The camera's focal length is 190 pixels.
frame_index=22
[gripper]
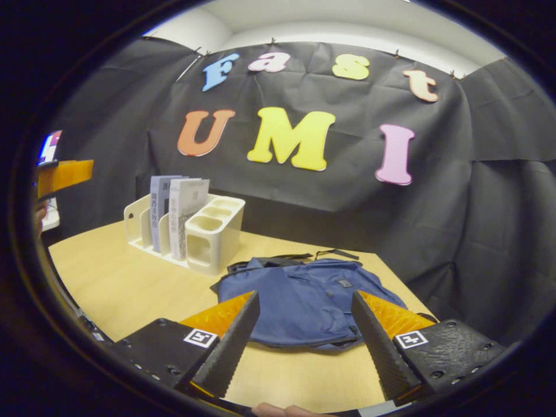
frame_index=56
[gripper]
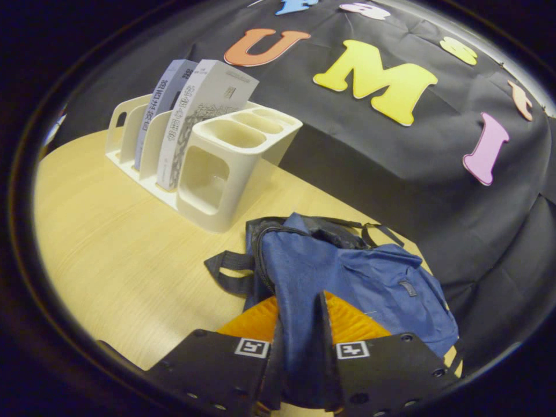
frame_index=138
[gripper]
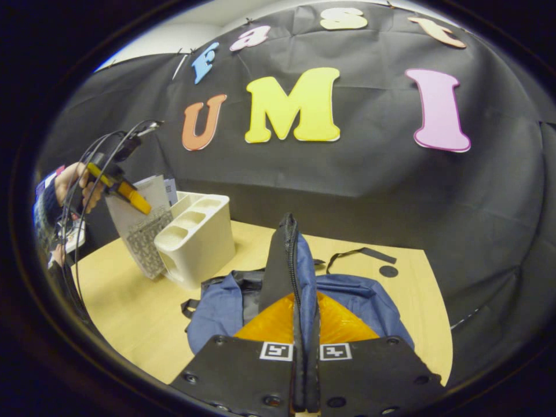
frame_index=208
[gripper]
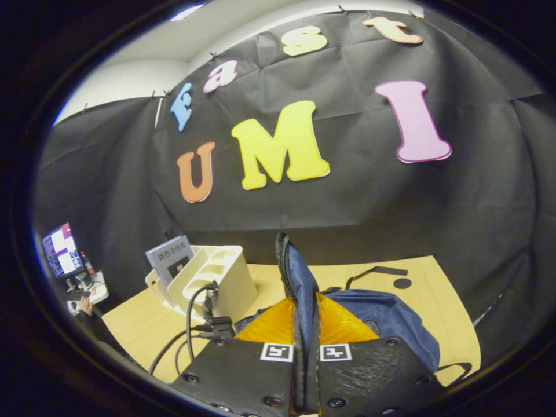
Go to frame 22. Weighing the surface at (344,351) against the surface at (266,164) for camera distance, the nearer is the surface at (344,351).
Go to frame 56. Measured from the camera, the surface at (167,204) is 26.4cm away.
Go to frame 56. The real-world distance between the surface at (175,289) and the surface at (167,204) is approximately 15.6cm.
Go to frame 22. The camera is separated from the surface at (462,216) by 52.7cm.
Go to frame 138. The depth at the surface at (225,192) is 76.1cm.
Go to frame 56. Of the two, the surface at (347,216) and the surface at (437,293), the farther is the surface at (347,216).
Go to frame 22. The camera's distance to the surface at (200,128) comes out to 88.5cm.
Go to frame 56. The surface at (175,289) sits 16.4cm from the camera.
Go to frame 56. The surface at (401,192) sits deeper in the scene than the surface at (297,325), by 40.8cm.
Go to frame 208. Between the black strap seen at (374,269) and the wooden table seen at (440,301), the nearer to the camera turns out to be the wooden table.
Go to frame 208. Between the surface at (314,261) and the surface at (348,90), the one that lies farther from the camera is the surface at (314,261).
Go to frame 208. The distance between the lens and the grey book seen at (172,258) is 51.2cm.
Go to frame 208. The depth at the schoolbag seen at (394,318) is 26.0cm.
